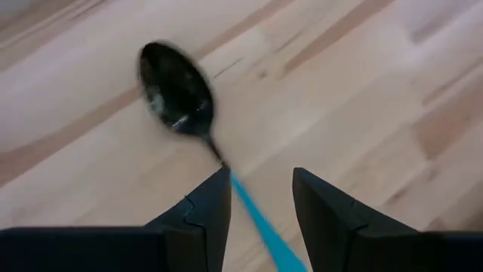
Taking the blue handle at (260, 222) as reference, does the dark bowl at (176, 90) lie to the right or left of it in the picture?
Left.

In the image, which vertical direction moves the gripper away from the blue handle at (260, 222)?
Up.

Relative to the blue handle at (260, 222), is the dark bowl at (176, 90) up or down in the image?
Up.

